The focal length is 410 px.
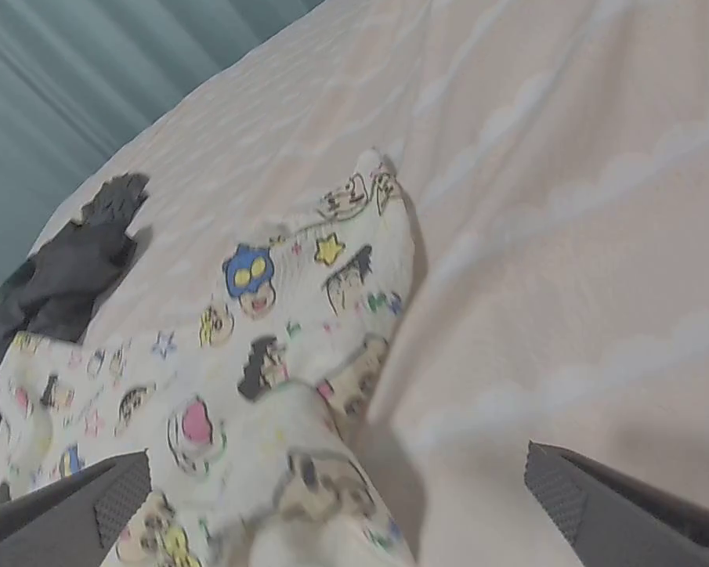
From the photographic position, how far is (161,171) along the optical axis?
0.73 meters

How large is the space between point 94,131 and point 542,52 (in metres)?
1.77

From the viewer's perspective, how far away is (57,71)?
3.930 feet

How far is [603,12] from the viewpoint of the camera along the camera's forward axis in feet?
0.50

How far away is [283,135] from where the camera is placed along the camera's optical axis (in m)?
0.49

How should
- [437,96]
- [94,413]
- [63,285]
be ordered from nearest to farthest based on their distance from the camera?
[437,96]
[94,413]
[63,285]

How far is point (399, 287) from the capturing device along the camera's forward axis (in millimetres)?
211

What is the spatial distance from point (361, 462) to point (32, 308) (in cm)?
51.4

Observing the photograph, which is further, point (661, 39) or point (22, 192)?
point (22, 192)

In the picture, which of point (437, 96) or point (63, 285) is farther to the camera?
point (63, 285)

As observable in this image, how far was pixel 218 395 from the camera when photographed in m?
0.25

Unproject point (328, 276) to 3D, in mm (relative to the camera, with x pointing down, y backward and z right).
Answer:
(-5, -280, -18)

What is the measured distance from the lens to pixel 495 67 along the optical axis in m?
0.21

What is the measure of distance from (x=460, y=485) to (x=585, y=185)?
0.468 ft

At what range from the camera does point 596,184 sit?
0.557 feet

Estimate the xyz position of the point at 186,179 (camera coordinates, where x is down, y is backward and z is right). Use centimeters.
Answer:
(-16.3, -59.8, -26.6)

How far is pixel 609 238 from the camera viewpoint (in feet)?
0.54

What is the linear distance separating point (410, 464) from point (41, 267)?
55.1 cm

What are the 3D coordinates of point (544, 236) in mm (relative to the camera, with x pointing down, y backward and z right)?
(-21, -179, 89)

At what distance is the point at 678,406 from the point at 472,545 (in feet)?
0.30

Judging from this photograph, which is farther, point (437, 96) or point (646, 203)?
point (437, 96)

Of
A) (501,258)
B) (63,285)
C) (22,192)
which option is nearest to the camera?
(501,258)

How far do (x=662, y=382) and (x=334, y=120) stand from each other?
35.7 cm
